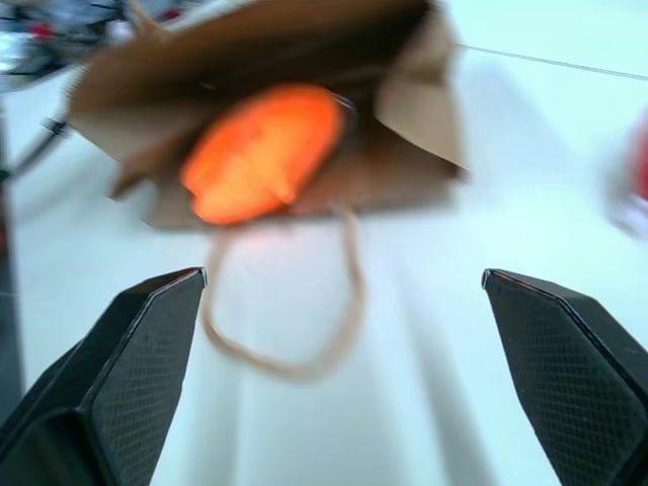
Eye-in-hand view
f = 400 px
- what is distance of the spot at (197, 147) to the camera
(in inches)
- It's 11 inches away.
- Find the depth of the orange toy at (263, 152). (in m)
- 0.23 meters from the camera.
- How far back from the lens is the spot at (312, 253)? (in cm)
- The depth is 22 centimeters.
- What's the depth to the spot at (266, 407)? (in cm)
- Its depth is about 16 centimeters.
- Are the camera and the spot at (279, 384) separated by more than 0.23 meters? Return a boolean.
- False
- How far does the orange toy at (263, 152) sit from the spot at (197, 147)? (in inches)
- They're about 3 inches apart.
